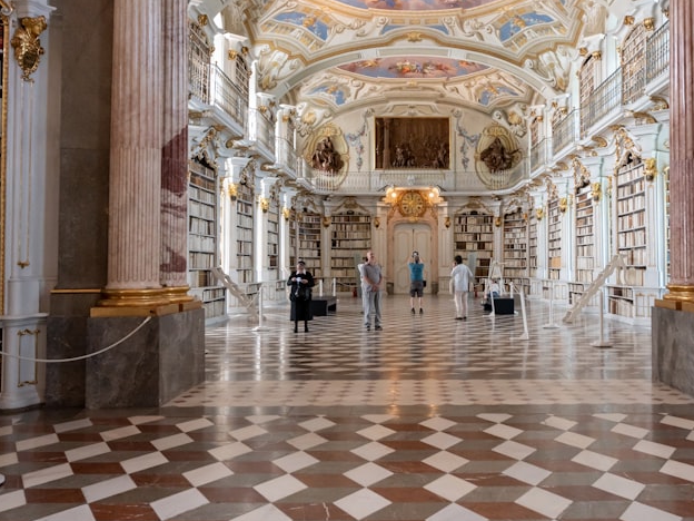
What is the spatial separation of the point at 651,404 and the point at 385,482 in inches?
109

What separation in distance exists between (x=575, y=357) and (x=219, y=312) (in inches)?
332

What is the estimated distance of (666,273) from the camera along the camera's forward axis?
434 inches

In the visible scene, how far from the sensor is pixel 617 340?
9632 millimetres

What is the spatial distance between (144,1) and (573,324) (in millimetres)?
9553

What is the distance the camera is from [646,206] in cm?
1156

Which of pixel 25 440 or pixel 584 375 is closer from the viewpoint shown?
pixel 25 440

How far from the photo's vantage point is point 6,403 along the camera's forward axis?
5.68 meters

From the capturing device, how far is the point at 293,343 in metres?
9.93

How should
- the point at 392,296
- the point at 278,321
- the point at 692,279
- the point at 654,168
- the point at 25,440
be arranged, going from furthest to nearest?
1. the point at 392,296
2. the point at 278,321
3. the point at 654,168
4. the point at 692,279
5. the point at 25,440

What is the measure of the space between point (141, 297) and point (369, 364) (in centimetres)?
297

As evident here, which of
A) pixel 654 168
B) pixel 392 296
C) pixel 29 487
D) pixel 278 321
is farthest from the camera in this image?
pixel 392 296

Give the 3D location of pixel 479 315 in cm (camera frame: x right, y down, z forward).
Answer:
(307, 127, 1476)

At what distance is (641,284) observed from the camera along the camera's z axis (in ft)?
39.0

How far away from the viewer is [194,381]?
6407mm

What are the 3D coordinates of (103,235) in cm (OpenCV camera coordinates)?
(-207, -22, 590)

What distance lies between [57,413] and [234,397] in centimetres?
136

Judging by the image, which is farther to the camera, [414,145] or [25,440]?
[414,145]

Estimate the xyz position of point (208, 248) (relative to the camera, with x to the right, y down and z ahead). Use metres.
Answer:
(-2.69, -0.24, 13.27)

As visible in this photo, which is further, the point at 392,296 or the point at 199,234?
the point at 392,296

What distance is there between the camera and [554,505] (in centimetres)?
312

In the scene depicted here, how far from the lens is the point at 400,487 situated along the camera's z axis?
11.4 feet

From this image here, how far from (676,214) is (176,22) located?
196 inches
